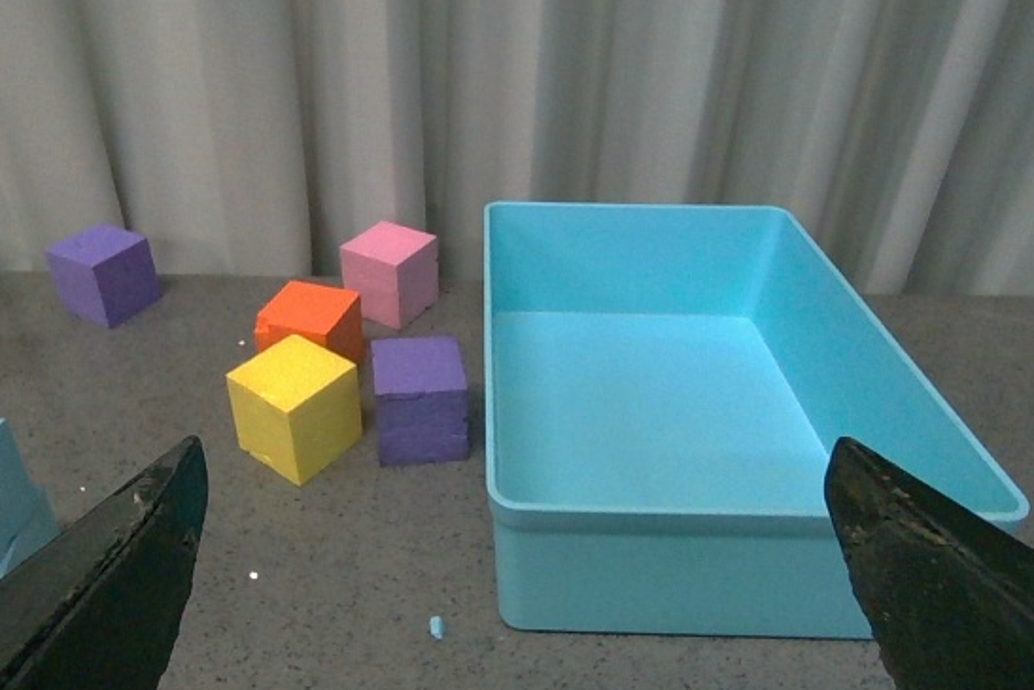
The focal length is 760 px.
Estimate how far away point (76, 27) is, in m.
0.61
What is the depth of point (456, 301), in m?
0.68
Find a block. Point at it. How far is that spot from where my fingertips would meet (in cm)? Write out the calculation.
Where the fingertips would meet: at (498, 458), depth: about 10.0 cm
Block: at (297, 413), depth: about 44.9 cm
Ahead = object depth - fingertip depth = 44.9 - 10.0 = 34.9 cm
Right of the fingertips: about -9.2 cm
Down from the fingertips: about 5.1 cm
Straight-line distance = sqrt(ahead^2 + right^2 + down^2) = sqrt(34.9^2 + (-9.2)^2 + 5.1^2) = 36.5 cm
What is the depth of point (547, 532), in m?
0.34
